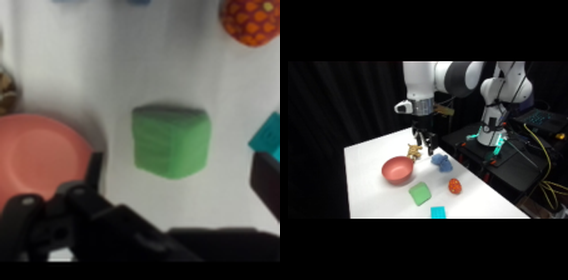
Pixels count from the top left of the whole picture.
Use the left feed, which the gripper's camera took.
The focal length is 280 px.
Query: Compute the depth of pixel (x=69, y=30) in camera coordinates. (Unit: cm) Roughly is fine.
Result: 31 centimeters
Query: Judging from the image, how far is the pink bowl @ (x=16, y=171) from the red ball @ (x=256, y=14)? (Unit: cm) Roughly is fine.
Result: 34 centimeters
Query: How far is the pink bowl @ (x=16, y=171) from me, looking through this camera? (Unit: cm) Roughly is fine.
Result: 37 centimeters
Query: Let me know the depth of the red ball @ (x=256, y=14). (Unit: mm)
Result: 270 millimeters
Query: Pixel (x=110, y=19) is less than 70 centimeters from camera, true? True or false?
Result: true
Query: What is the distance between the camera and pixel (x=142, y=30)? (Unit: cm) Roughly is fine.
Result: 32 centimeters
